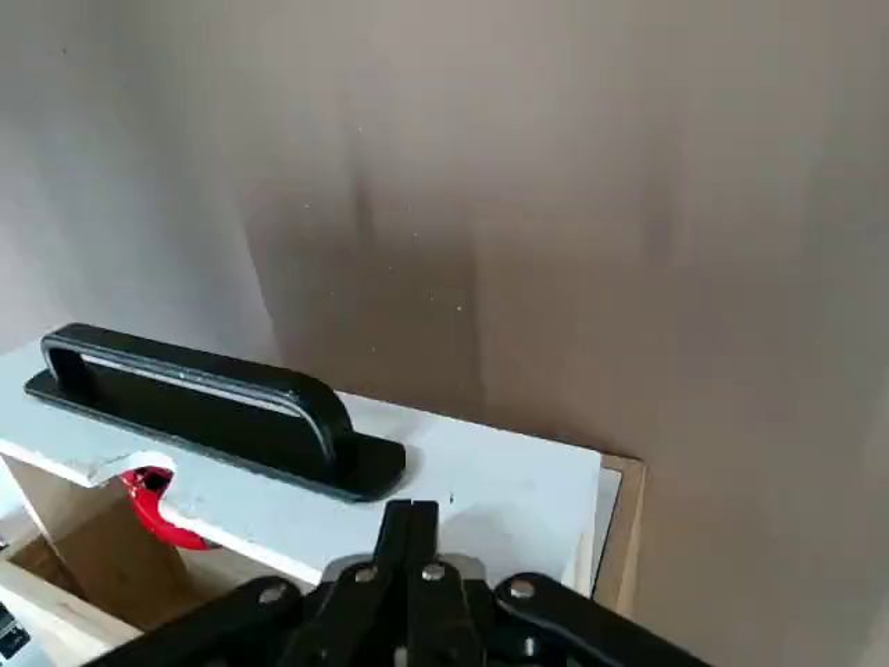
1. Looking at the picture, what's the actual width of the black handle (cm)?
3.7
